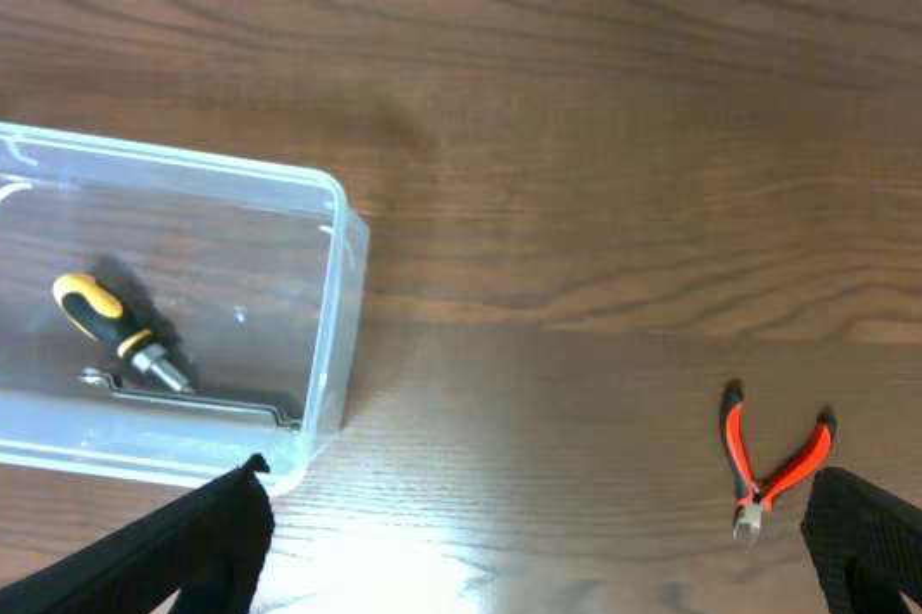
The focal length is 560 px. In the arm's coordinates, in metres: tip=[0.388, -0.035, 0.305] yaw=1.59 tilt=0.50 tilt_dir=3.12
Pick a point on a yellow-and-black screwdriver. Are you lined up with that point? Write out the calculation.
Yellow-and-black screwdriver: at (94, 308)
Spot straight below the gripper: (524, 389)
Error right in the image ~ -0.290 m
Error up in the image ~ 0.055 m
Image right, in the arm's axes = (cos(yaw), sin(yaw)) = (cos(1.59), sin(1.59)) = (-0.019, 1.000)
Image up, in the arm's axes = (-sin(yaw), cos(yaw)) = (-1.000, -0.019)
Move = error right * image right + error up * image up = -0.290 * (-0.019, 1.000) + 0.055 * (-1.000, -0.019) = (-0.049, -0.291) m
New position = tip + move = (0.388, -0.035) + (-0.049, -0.291) = (0.339, -0.326) m
Distance to move = sqrt((-0.049)**2 + (-0.291)**2) = 0.295 m
Lined up (within 0.02 m)? 0.295 >= 0.02, so no
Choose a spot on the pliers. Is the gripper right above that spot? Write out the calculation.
Pliers: at (758, 495)
Spot straight below the gripper: (524, 389)
Error right in the image ~ 0.170 m
Error up in the image ~ -0.076 m
Image right, in the arm's axes = (cos(yaw), sin(yaw)) = (cos(1.59), sin(1.59)) = (-0.019, 1.000)
Image up, in the arm's axes = (-sin(yaw), cos(yaw)) = (-1.000, -0.019)
Move = error right * image right + error up * image up = 0.170 * (-0.019, 1.000) + (-0.076) * (-1.000, -0.019) = (0.073, 0.171) m
New position = tip + move = (0.388, -0.035) + (0.073, 0.171) = (0.461, 0.136) m
Distance to move = sqrt(0.073**2 + 0.171**2) = 0.186 m
Lined up (within 0.02 m)? 0.186 >= 0.02, so no
